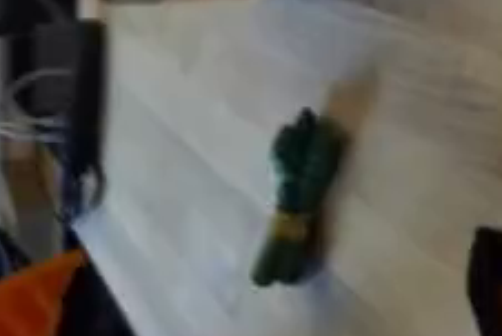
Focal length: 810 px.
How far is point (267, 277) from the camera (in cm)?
46.4
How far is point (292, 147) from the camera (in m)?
0.431
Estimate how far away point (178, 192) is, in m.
0.664
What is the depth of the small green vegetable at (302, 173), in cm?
45.2
